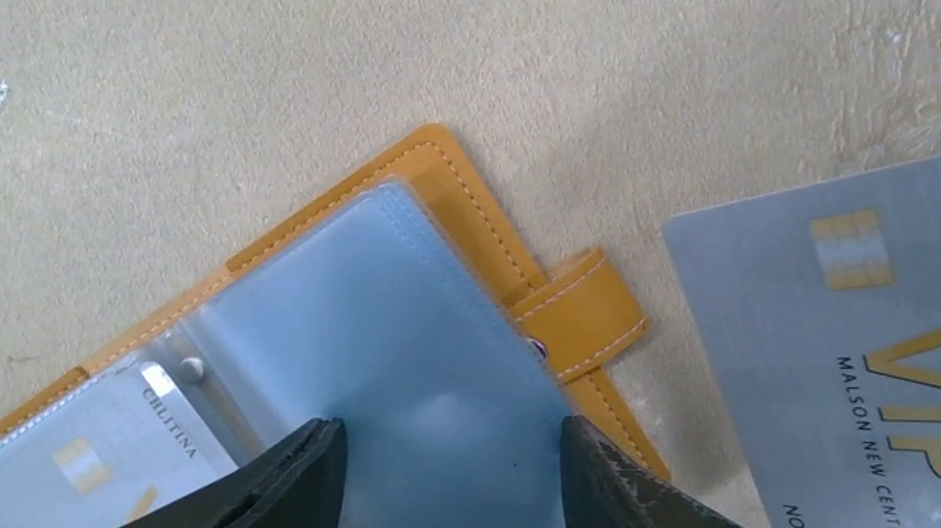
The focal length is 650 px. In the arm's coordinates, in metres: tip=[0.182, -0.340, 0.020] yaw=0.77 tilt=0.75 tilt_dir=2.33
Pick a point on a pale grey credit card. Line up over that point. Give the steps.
Pale grey credit card: at (900, 289)
Spot straight below the gripper: (450, 432)
Offset right in the picture: about 0.061 m
Offset up in the picture: about 0.034 m
Picture right, in the arm's axes = (cos(yaw), sin(yaw)) = (cos(0.77), sin(0.77)) = (0.718, 0.696)
Picture up, in the arm's axes = (-sin(yaw), cos(yaw)) = (-0.696, 0.718)
Move = offset right * picture right + offset up * picture up = 0.061 * (0.718, 0.696) + 0.034 * (-0.696, 0.718) = (0.020, 0.067) m
New position = tip + move = (0.182, -0.340) + (0.020, 0.067) = (0.202, -0.273) m
Length of the move = sqrt(0.020^2 + 0.067^2) = 0.070 m
Lined up before moving (within 0.02 m)? 0.070 >= 0.02, so no
